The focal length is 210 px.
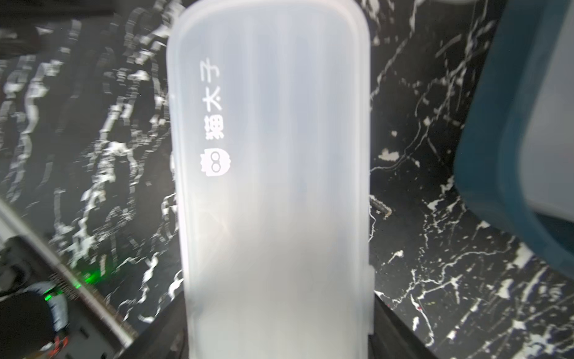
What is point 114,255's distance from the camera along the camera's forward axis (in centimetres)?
21.5

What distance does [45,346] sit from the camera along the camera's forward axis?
20.7cm

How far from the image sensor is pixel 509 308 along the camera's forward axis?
0.519ft

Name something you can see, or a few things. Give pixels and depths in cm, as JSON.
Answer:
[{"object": "frosted white pencil case", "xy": [269, 155], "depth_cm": 7.7}]

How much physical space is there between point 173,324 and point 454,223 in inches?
7.58

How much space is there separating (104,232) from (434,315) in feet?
1.05

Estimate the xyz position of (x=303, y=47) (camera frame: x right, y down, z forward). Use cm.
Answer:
(0.6, -4.4, 7.5)

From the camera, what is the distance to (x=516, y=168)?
0.321 feet

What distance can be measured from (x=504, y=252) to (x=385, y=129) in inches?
4.67

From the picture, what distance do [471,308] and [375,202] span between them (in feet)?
0.33

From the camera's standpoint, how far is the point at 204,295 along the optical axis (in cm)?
7.6

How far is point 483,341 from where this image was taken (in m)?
0.16

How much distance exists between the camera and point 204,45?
0.07 meters

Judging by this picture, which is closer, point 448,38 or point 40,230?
point 448,38

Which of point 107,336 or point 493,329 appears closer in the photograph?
point 493,329

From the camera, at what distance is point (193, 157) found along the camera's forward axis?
0.251ft

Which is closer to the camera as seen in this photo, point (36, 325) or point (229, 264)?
point (229, 264)

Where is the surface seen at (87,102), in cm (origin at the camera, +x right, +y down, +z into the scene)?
(-22.0, -7.8, 21.9)
